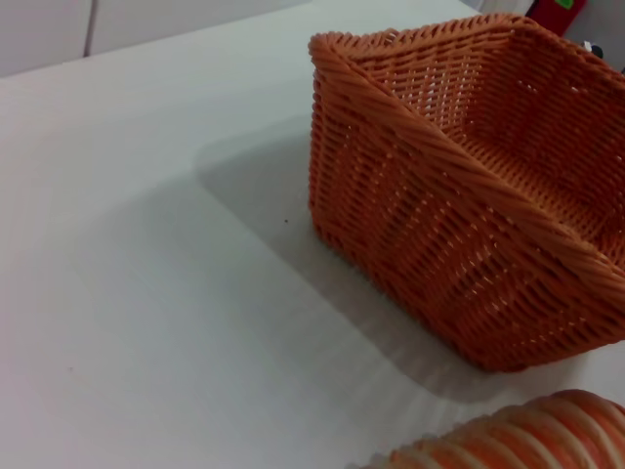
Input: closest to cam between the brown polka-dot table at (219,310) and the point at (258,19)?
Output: I can't find the brown polka-dot table in this picture.
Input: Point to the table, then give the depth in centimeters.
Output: (147,294), 26 cm
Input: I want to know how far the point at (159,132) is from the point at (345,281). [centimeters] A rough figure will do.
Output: 14 cm
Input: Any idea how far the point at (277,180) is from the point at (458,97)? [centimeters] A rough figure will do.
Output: 17 cm
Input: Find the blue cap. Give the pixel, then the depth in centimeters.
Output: I can't see the blue cap here.
